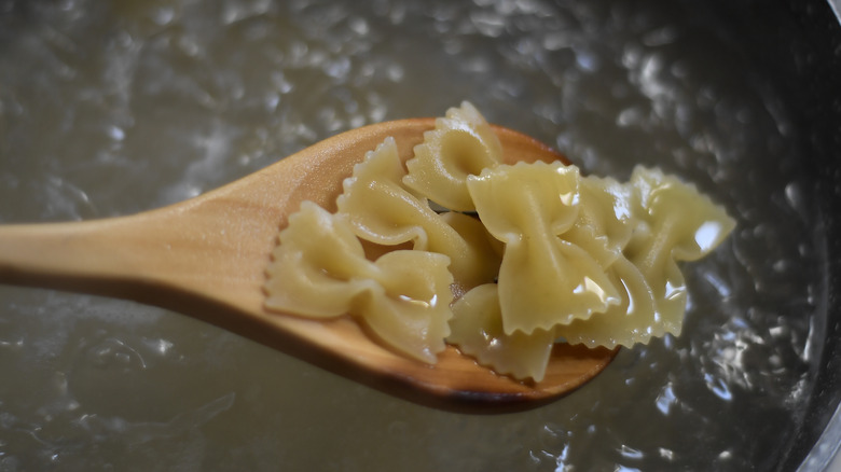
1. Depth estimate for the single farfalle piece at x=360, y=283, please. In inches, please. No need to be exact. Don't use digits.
nine inches
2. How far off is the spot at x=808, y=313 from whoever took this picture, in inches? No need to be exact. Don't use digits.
ten inches
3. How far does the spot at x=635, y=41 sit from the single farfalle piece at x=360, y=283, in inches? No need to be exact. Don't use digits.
five inches
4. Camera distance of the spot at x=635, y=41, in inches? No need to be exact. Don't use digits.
twelve inches
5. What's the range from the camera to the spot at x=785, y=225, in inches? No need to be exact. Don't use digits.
eleven inches
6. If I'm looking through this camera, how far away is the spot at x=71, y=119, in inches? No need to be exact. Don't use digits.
eleven inches
